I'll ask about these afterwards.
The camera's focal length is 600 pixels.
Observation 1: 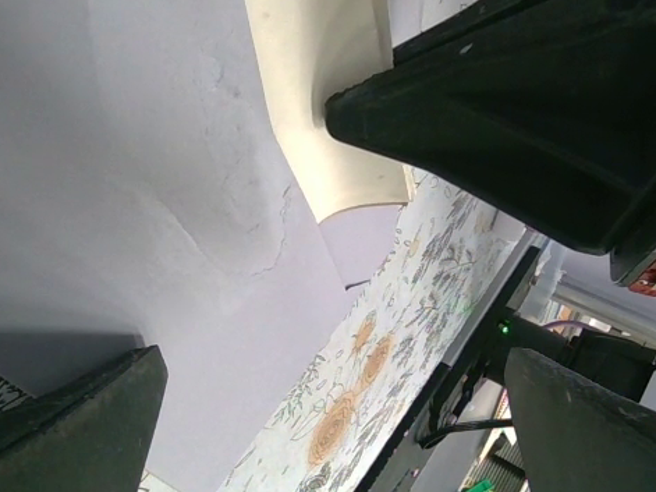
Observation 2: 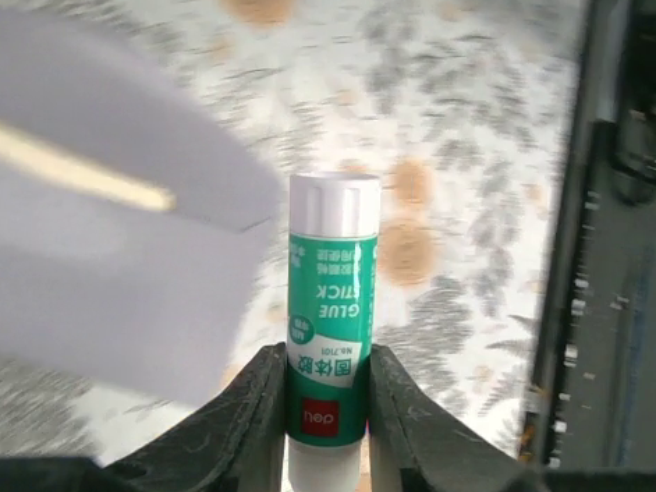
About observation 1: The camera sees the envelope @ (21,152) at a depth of 10.0 centimeters.
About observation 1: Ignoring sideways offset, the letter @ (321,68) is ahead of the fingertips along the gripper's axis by 5.8 centimeters.
